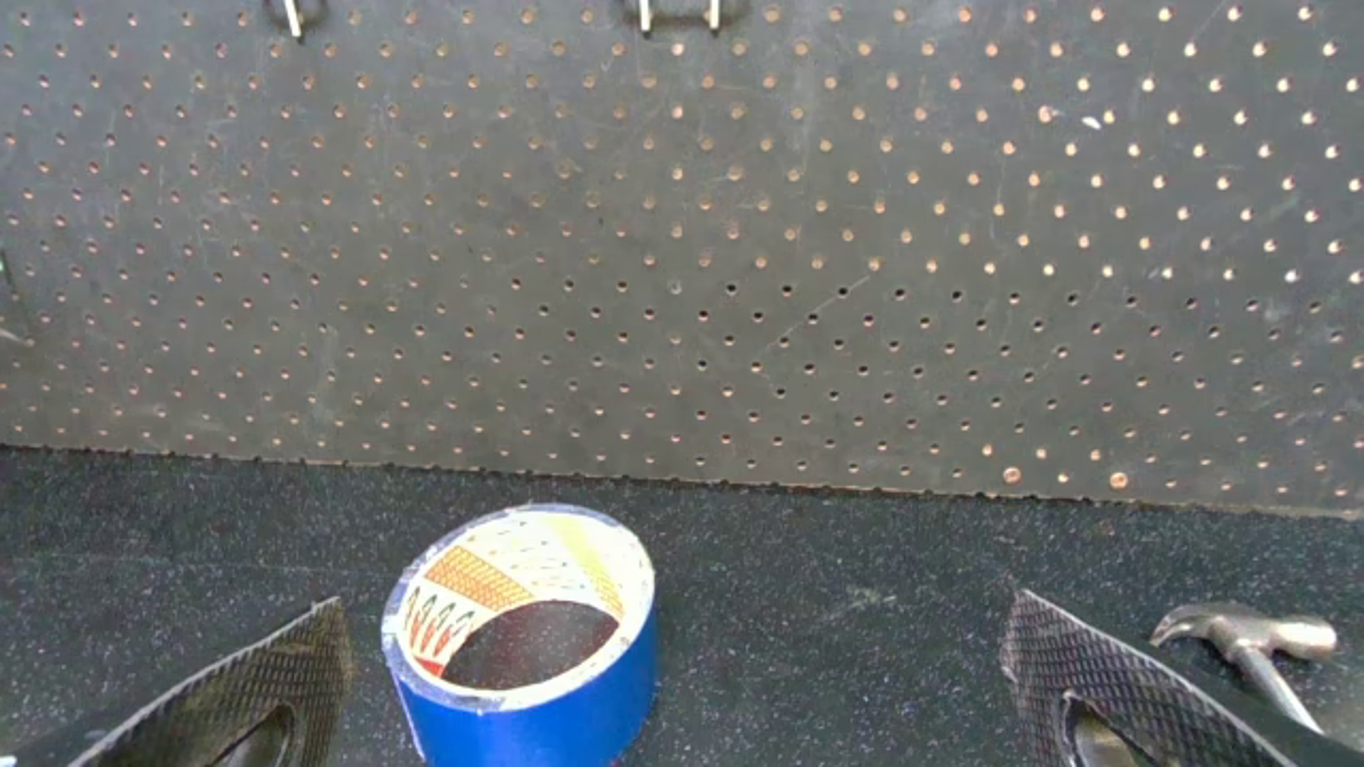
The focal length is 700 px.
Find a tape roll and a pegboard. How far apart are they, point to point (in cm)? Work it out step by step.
Tape roll: at (518, 614), depth ≈ 29.0 cm
Pegboard: at (917, 246), depth ≈ 30.8 cm
Gap in the image plane ≈ 23.3 cm
Depth gap = 30.8 − 29.0 = 1.8 cm
Straight-line distance = √(gap in the image plane² + depth gap²) = √(23.3² + 1.8²) = 23.4 cm
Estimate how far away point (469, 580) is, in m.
0.271
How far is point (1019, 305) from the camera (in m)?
0.312
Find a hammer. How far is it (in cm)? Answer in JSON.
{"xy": [1247, 635], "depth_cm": 25.6}
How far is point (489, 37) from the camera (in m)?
0.295
